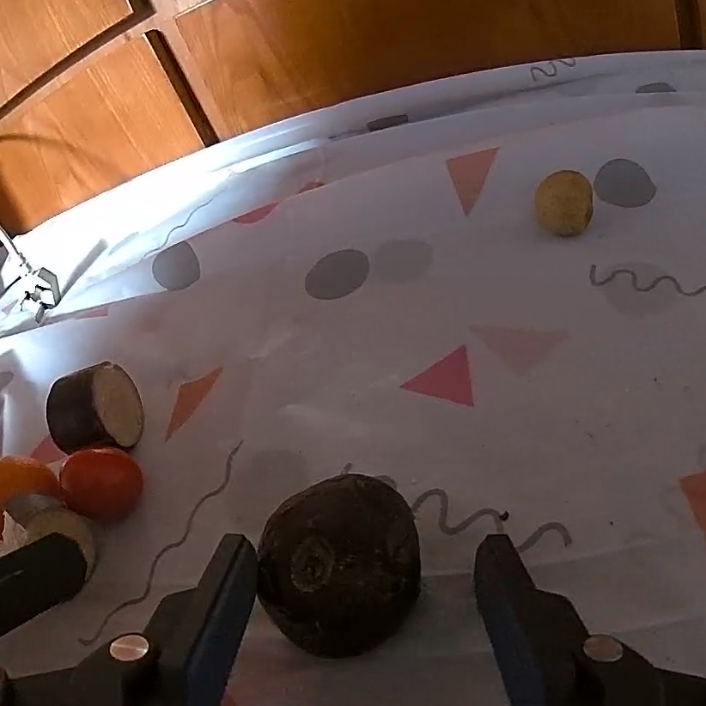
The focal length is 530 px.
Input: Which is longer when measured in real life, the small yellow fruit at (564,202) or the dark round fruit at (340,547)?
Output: dark round fruit
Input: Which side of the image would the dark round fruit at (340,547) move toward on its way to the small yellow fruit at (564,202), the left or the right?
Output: right
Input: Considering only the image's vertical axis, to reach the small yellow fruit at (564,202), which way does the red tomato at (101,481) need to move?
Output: up
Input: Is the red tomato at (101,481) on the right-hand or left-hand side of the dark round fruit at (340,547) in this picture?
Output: left
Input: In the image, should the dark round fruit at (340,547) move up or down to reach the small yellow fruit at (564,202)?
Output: up
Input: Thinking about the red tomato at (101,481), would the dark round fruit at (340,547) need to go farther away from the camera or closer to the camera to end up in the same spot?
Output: farther
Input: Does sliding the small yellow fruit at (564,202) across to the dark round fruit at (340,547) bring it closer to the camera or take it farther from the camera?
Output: closer
